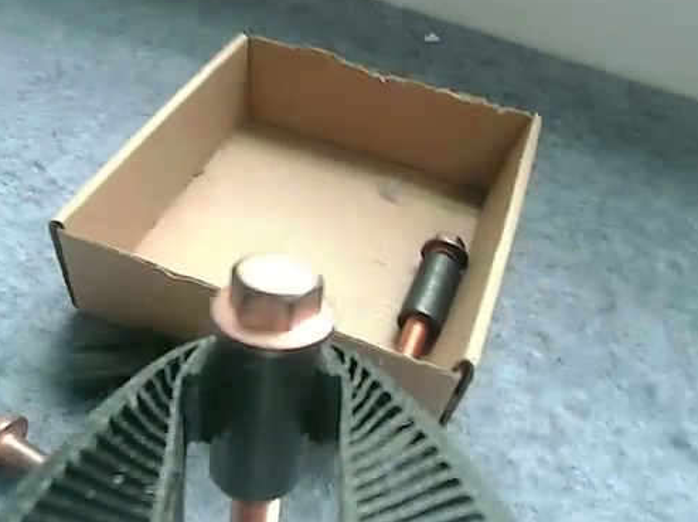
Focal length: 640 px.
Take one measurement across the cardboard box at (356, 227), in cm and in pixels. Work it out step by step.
Real span ≈ 15.1 cm
Opposite edges: (114, 156), (502, 270)
Apparent span = √((502 − 114)² + (270 − 156)²) = 404 px
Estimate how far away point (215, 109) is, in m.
0.310
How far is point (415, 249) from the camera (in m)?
0.293
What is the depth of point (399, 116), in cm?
31.6
